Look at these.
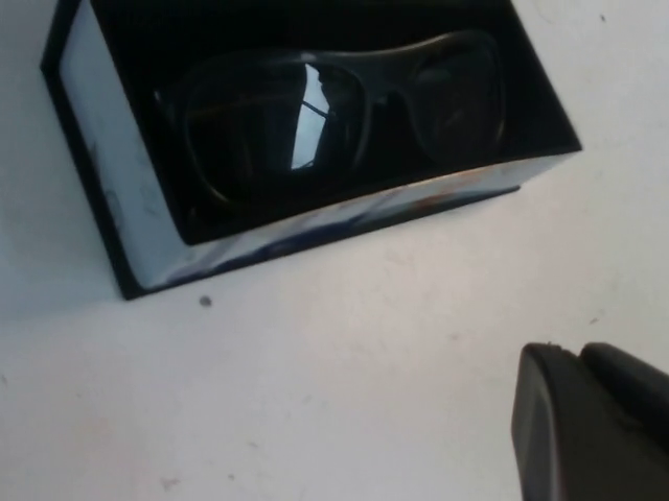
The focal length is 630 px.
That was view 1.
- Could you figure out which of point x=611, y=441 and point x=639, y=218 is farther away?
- Point x=639, y=218
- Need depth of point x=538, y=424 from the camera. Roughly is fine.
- 8cm
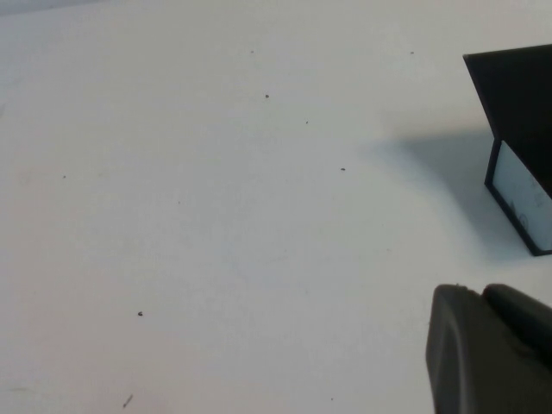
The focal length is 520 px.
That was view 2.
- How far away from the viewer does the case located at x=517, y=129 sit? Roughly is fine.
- 32cm
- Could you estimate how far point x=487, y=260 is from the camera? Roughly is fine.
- 32cm
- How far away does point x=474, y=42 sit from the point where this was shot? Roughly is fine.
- 54cm
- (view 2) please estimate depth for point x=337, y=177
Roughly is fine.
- 41cm
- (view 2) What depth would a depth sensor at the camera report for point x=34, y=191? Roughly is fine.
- 45cm
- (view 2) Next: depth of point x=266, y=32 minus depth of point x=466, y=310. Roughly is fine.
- 54cm
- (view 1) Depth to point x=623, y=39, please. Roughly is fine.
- 38cm
